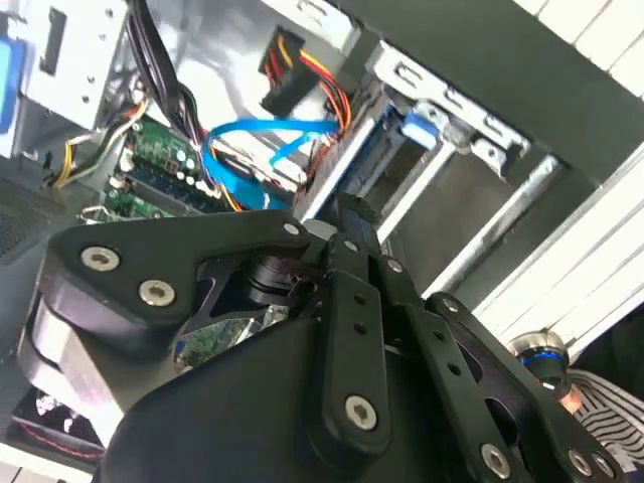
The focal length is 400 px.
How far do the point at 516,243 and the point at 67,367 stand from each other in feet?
0.63

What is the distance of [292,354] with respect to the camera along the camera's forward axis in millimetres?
77

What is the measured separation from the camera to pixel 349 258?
0.12 meters

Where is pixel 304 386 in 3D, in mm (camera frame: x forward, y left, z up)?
(71, 3, -26)

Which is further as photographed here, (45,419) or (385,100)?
(45,419)

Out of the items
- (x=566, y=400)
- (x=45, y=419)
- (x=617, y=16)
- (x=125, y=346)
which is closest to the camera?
(x=125, y=346)

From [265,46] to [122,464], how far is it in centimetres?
32.2

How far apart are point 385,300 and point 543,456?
50 millimetres

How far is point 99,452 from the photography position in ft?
1.07

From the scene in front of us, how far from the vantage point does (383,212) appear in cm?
21.8

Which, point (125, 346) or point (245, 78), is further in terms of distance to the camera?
point (245, 78)

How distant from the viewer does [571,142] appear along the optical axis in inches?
6.79

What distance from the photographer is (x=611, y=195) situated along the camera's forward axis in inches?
14.50

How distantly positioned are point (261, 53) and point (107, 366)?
0.31 m

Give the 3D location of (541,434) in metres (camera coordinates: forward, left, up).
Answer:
(0.085, -0.048, -0.042)

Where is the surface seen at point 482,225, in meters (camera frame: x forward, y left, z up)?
(0.206, -0.084, 0.007)

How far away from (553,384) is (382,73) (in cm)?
40.6

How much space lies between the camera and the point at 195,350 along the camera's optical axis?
0.46 meters

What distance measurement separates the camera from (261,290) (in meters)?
0.11

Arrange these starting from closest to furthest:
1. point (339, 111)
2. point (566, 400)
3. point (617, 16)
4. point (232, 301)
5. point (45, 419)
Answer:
point (232, 301), point (339, 111), point (617, 16), point (45, 419), point (566, 400)

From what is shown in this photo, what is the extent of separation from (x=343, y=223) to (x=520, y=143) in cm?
10.0

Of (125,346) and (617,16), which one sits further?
(617,16)

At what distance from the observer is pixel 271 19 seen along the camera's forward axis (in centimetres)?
30.6
